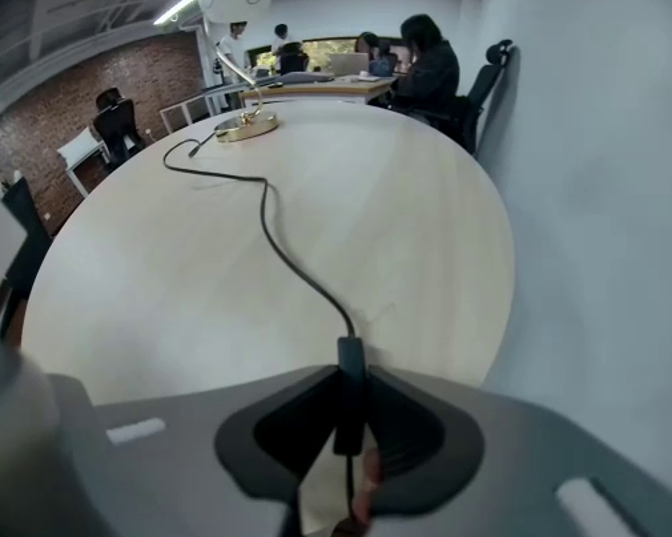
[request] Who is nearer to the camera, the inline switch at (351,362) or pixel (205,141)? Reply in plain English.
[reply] Comparing the inline switch at (351,362) with pixel (205,141), the nearer to the camera is the inline switch at (351,362).
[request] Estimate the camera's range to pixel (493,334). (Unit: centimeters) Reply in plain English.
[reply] In camera coordinates, pixel (493,334) has a depth of 11.8 centimeters.
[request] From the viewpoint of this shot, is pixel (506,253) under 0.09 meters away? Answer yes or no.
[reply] No
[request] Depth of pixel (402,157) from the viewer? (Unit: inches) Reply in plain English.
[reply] The distance from the camera to pixel (402,157) is 11.0 inches.
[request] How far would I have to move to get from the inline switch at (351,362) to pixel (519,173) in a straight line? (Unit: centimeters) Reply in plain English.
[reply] The vector from the inline switch at (351,362) to pixel (519,173) has a length of 100.3 centimeters.
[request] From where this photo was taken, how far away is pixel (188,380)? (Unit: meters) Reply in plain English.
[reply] The z-distance from the camera to pixel (188,380) is 0.112 meters.
